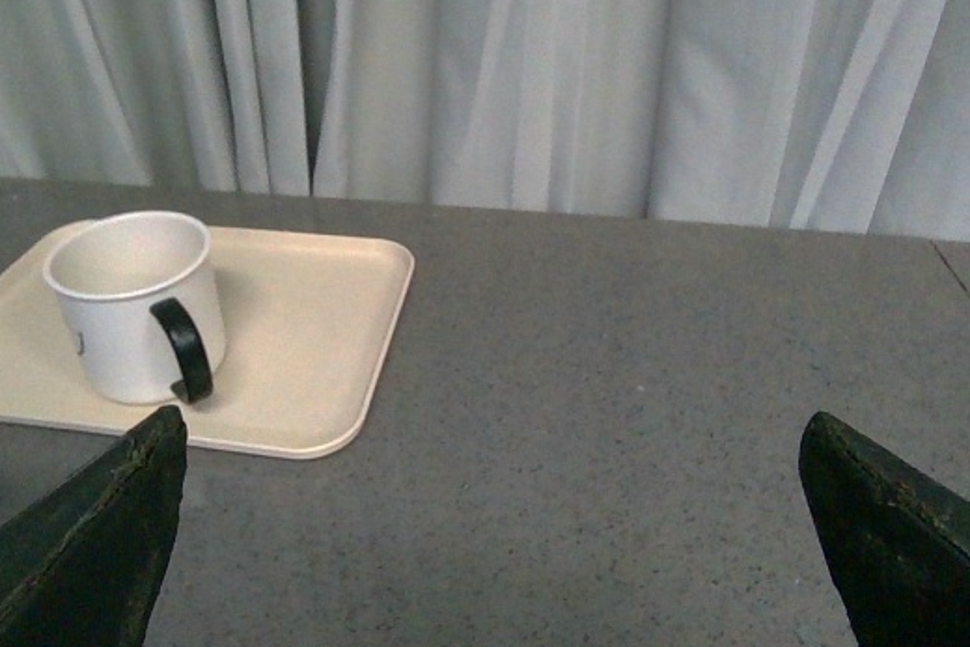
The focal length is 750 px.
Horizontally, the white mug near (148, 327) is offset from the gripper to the left.
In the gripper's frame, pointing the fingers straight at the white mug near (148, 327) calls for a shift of 16.2 centimeters left and 15.8 centimeters down.
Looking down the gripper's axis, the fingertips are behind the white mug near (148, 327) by 25.2 centimeters.
